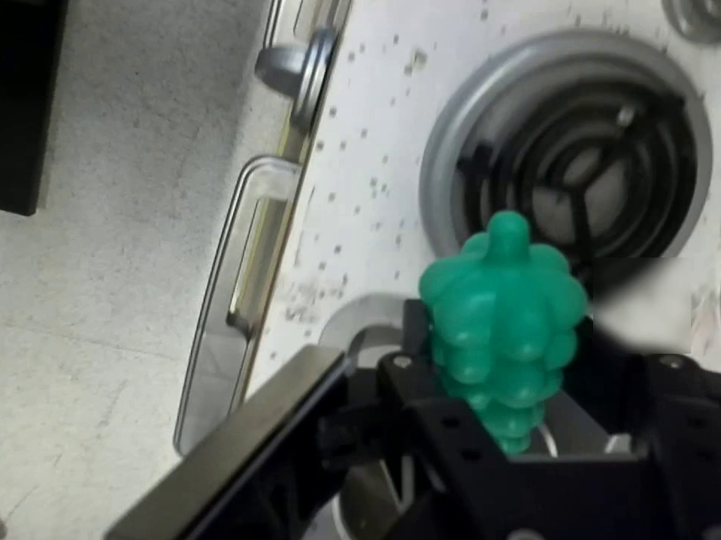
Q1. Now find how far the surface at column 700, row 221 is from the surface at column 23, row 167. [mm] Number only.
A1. 757

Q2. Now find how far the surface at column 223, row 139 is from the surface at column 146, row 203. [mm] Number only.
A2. 141

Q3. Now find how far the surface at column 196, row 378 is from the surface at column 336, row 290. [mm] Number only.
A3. 213

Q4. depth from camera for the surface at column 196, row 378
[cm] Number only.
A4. 42.4

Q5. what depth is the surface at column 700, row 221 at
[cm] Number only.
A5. 25.6

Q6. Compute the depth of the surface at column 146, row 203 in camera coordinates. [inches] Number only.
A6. 31.4

